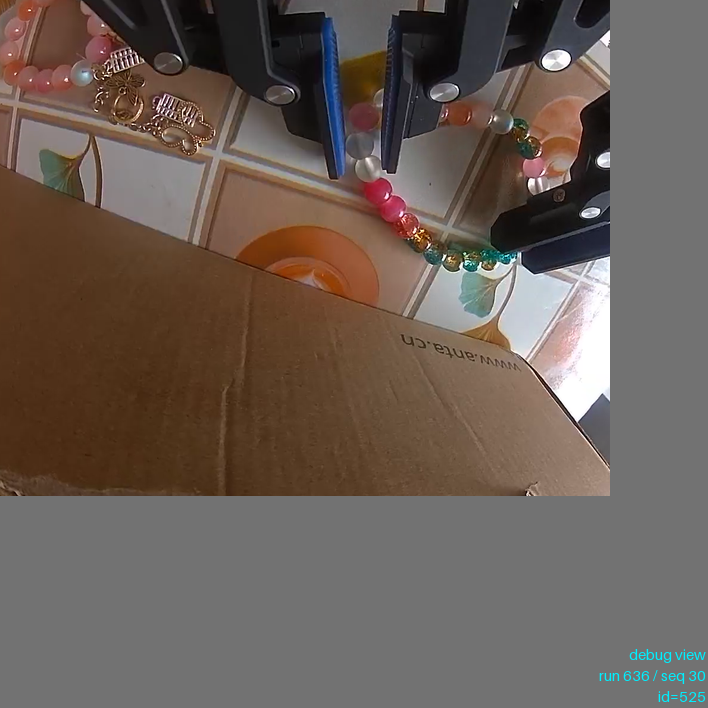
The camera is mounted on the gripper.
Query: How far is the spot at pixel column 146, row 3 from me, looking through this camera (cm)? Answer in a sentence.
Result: That's 5.1cm.
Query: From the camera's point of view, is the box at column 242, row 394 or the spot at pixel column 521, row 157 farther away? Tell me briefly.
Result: The spot at pixel column 521, row 157.
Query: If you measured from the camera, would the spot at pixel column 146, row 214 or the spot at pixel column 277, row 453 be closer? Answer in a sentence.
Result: The spot at pixel column 277, row 453 is closest.
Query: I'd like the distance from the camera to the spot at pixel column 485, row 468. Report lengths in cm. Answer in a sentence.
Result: It's 8.1cm away.
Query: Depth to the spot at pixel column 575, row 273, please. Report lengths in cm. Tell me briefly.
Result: 16.3cm from the camera.
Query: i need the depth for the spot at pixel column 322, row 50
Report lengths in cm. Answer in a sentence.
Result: It's about 6.9cm away.
